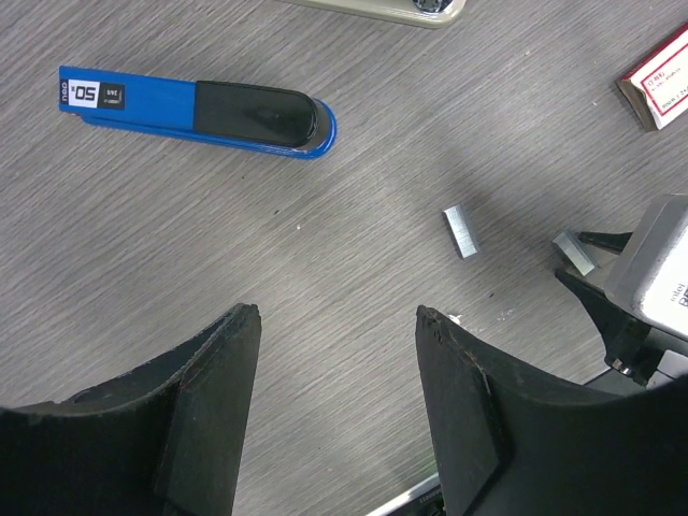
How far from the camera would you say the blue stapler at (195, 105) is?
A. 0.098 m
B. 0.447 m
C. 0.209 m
C
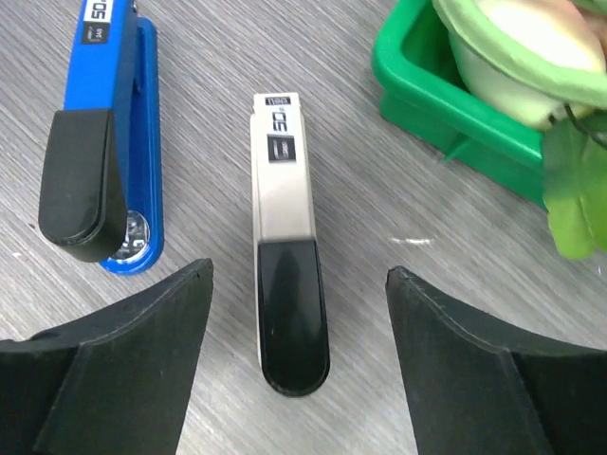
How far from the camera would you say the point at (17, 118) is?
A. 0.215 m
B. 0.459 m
A
